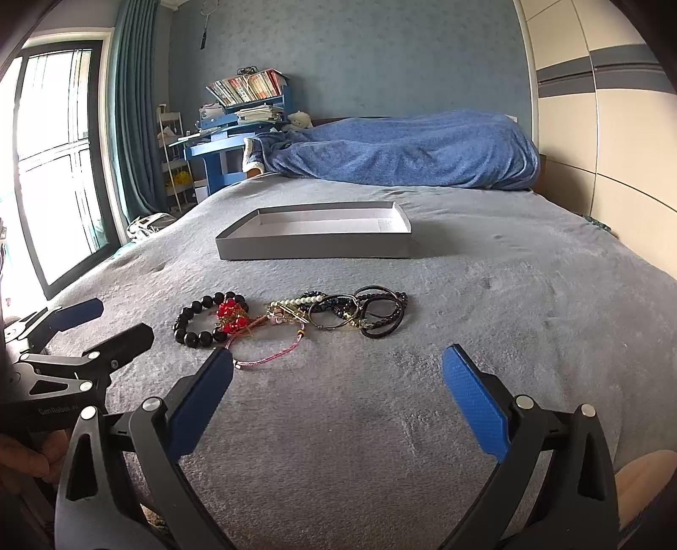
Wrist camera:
Tell me how far into the scene the spot at <174, 375> sits, measured from the camera. Measure in cm. Answer in JSON.
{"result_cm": 17.4}
For the log: distance between the spot at <174, 375> and the spot at <286, 264>? Measure in cm. Answer in JSON.
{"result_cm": 22.0}
How far is the spot at <263, 145> from me, looking through this camera? Measure in cm. Answer in JSON.
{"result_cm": 112.0}
The spot at <445, 110> vs the spot at <286, 264>: is the first one nearer the camera? Answer in JSON.
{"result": false}
The spot at <277, 329> further away than the spot at <116, 249>? Answer in JSON.
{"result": false}
Please report the distance between the lens and the spot at <302, 108>. Measure in cm. Answer in JSON.
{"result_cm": 167.4}
What distance separates the spot at <445, 110> from the spot at <263, 145>? Measure in cm. Answer in JSON.
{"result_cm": 134.3}
